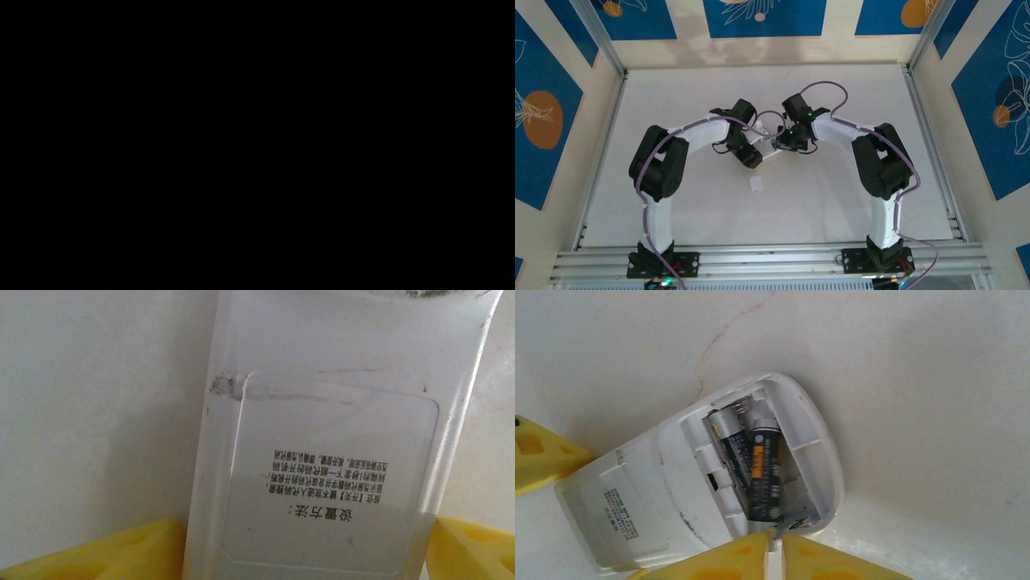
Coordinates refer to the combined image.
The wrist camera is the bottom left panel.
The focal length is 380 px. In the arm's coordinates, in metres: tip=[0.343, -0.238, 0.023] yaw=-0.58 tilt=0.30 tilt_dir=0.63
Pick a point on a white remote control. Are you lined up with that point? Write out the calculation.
White remote control: at (338, 408)
Going straight down, the gripper lands at: (306, 537)
Offset right in the picture ≈ 0.005 m
Offset up in the picture ≈ 0.036 m
Picture right, in the arm's axes = (cos(yaw), sin(yaw)) = (cos(-0.58), sin(-0.58)) = (0.836, -0.548)
Picture up, in the arm's axes = (-sin(yaw), cos(yaw)) = (0.548, 0.836)
Move = offset right × picture right + offset up × picture up = 0.005 × (0.836, -0.548) + 0.036 × (0.548, 0.836) = (0.024, 0.027) m
New position = tip + move = (0.343, -0.238) + (0.024, 0.027) = (0.367, -0.211) m
Length of the move = √(0.024² + 0.027²) = 0.036 m
Lined up (within 0.02 m)? 0.036 ≥ 0.02, so no
